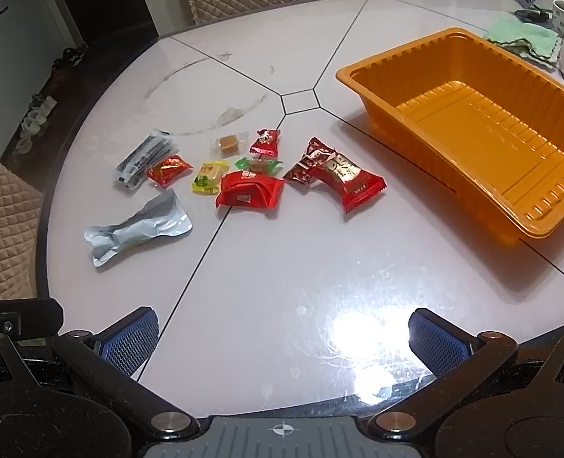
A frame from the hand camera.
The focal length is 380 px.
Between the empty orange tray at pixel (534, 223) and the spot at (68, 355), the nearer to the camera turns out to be the spot at (68, 355).
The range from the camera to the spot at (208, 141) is forty-seven centimetres.
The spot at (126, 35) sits two hundred seventy centimetres from the camera.
